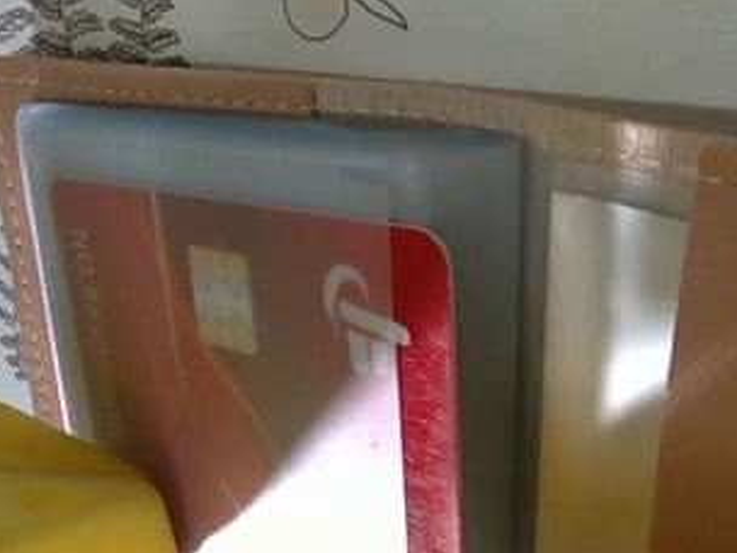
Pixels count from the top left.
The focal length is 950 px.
- Say whether the red credit card at [258, 357] is located less than 0.24 metres from the camera that shot this. (yes/no)
- Yes
- Say whether point [156, 415] is located less than 0.09 metres from the camera that shot this. (yes/no)
- No
- Say whether point [558, 37] is located less than 0.05 metres from the camera that shot this. (yes/no)
- No
- Say whether point [277, 474] is located less than 0.2 metres from the camera that shot this. (yes/no)
- Yes
